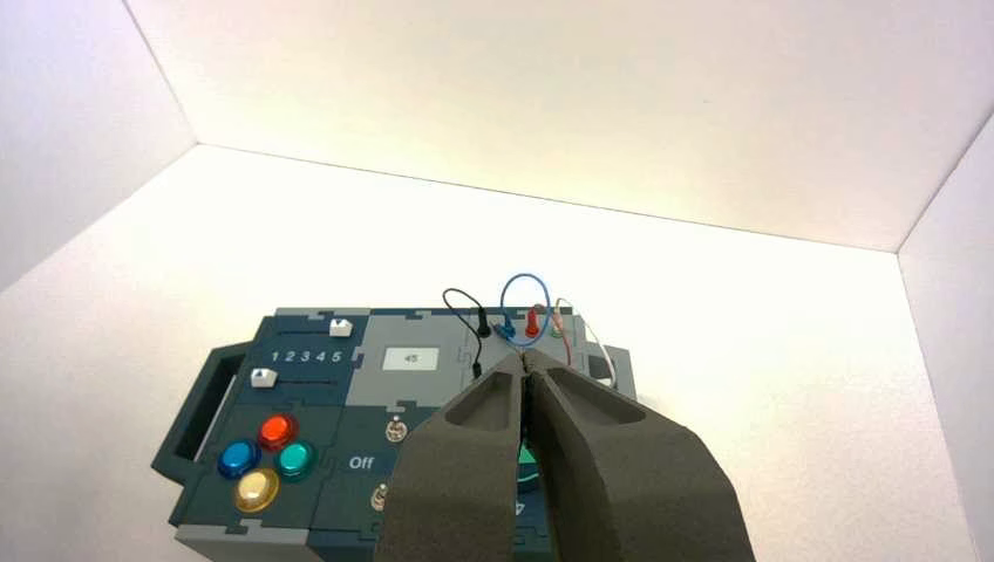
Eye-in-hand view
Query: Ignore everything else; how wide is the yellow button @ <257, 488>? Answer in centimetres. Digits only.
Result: 3.0
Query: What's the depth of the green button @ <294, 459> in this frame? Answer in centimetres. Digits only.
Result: 38.3
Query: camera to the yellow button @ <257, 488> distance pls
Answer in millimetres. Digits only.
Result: 370
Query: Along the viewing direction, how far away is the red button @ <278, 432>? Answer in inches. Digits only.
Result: 15.7
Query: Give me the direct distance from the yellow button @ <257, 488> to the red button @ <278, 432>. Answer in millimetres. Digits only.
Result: 45
